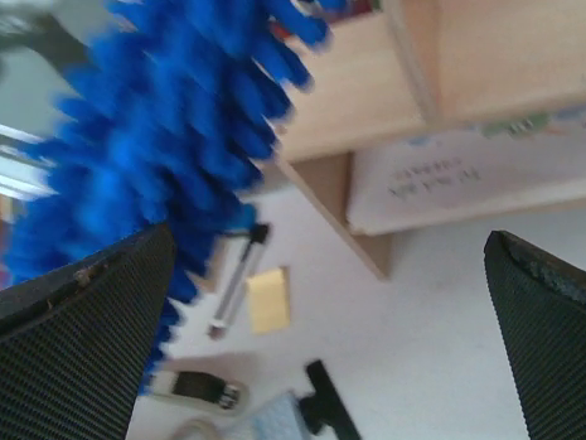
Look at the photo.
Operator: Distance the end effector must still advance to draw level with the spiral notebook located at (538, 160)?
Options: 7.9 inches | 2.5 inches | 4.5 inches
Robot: 7.9 inches
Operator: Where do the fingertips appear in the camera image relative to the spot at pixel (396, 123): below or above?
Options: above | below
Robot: below
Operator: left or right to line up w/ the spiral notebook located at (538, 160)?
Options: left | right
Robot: right
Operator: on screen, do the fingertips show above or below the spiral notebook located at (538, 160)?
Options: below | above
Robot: below
